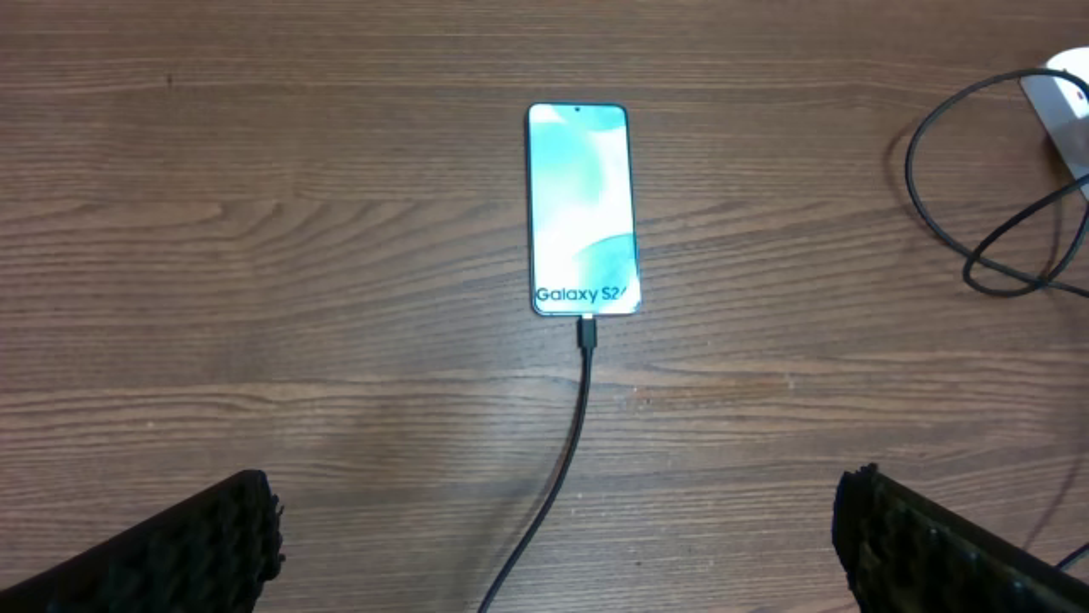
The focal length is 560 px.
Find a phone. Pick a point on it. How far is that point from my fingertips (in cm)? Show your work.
Where the fingertips would meet: at (540, 503), depth ≈ 9.5 cm
Phone: at (584, 252), depth ≈ 38.8 cm
Forward = object depth - fingertip depth = 38.8 - 9.5 = 29.3 cm
Right of the fingertips ≈ 2.8 cm
Down from the fingertips ≈ -7.2 cm
Distance = √(forward² + right² + down²) = √(29.3² + 2.8² + (-7.2)²) = 30.3 cm
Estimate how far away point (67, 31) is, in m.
0.384
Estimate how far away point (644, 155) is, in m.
0.418
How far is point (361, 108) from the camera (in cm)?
39.8
